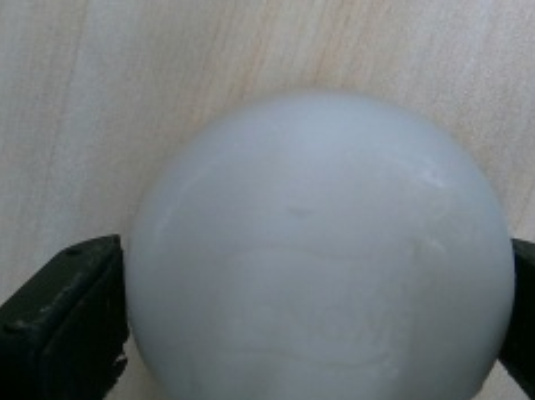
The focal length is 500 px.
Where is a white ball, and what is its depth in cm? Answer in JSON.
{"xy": [319, 251], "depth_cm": 6.7}
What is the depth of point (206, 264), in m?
0.069
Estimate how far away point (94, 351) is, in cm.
7.9
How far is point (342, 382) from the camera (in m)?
0.070
